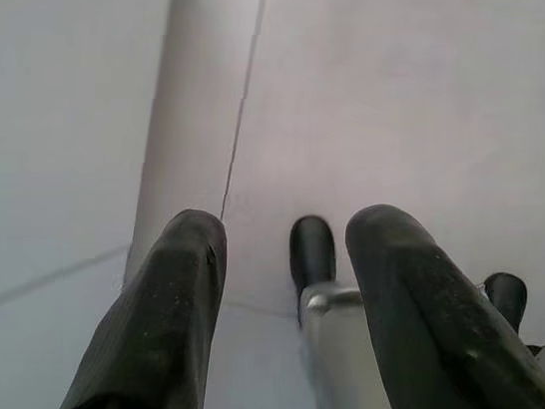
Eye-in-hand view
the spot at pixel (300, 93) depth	635 millimeters.
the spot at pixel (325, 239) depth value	643 millimeters.
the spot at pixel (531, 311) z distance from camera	652 millimeters.
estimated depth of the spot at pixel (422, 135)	633 millimeters.
